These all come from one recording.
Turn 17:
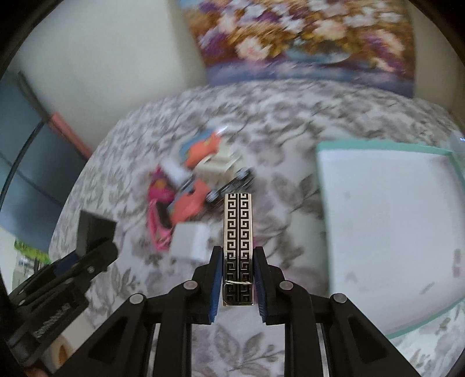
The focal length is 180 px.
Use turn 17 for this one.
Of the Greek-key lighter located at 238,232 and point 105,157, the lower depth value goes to the Greek-key lighter located at 238,232.
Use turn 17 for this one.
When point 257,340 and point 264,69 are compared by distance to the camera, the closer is point 257,340.
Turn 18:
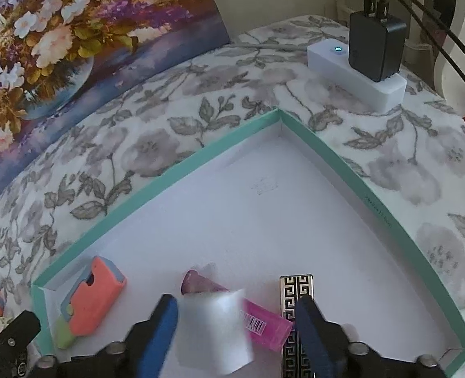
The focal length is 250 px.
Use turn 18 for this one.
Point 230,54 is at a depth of 33.2 centimetres.
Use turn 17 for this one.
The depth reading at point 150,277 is 21.0 centimetres.
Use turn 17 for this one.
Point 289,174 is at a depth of 22.5 centimetres.
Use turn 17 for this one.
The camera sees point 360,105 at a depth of 25.1 centimetres.
